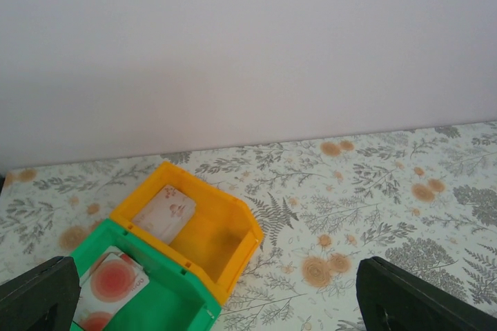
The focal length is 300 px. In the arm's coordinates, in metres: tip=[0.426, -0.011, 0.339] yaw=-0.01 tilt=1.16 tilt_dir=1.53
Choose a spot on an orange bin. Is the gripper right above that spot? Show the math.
Orange bin: at (214, 245)
Going straight down, the gripper lands: below the image
Gap right in the image ~ 0.019 m
Gap up in the image ~ 0.171 m
Image right, in the arm's axes = (cos(yaw), sin(yaw)) = (cos(-0.01), sin(-0.01)) = (1.000, -0.010)
Image up, in the arm's axes = (-sin(yaw), cos(yaw)) = (0.010, 1.000)
Move = gap right * image right + gap up * image up = 0.019 * (1.000, -0.010) + 0.171 * (0.010, 1.000) = (0.021, 0.171) m
Goal = tip + move = (0.426, -0.011) + (0.021, 0.171) = (0.447, 0.160) m
Length of the move = sqrt(0.021**2 + 0.171**2) = 0.172 m
Lined up (within 0.02 m)? 0.172 >= 0.02, so no
